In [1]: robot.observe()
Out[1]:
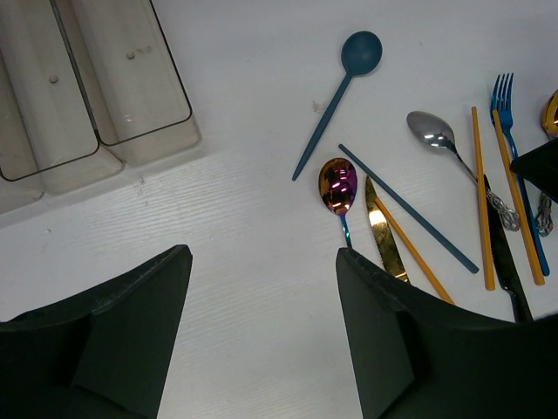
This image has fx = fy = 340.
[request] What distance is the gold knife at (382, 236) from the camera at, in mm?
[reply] 334
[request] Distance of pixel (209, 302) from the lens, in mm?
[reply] 316
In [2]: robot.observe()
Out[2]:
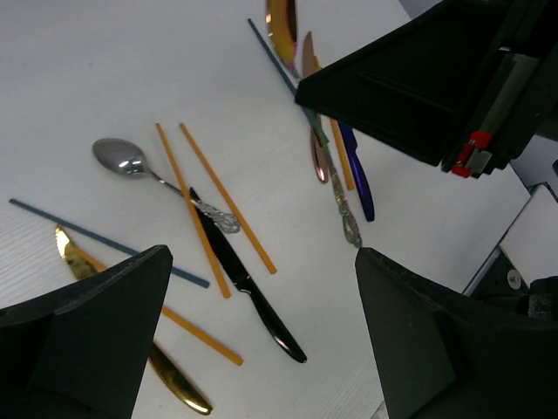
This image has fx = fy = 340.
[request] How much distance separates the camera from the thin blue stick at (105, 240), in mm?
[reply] 308
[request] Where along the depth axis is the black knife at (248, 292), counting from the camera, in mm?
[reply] 347
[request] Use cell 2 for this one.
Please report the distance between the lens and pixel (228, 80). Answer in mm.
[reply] 395
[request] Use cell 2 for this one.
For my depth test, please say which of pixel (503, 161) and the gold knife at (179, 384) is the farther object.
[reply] gold knife at (179, 384)
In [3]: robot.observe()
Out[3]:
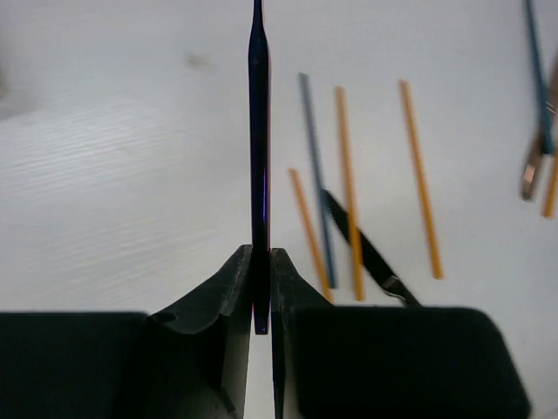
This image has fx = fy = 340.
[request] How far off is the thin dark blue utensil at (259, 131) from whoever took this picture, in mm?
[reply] 106
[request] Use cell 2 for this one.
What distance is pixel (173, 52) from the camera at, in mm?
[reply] 375
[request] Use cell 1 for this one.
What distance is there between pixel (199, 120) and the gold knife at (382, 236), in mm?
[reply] 215
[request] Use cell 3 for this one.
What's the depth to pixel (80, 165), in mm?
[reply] 254
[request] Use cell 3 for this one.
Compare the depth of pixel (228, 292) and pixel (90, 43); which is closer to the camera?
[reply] pixel (228, 292)
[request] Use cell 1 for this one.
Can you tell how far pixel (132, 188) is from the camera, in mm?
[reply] 326
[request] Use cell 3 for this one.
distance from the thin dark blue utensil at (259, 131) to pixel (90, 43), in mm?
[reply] 221
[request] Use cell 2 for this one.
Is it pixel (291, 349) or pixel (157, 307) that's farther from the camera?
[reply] pixel (291, 349)
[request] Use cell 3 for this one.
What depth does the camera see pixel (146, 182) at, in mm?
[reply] 265
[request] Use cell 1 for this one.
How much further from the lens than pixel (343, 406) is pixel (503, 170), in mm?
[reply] 47
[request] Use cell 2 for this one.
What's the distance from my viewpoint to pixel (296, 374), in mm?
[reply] 351
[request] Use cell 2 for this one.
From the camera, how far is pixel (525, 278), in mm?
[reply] 514
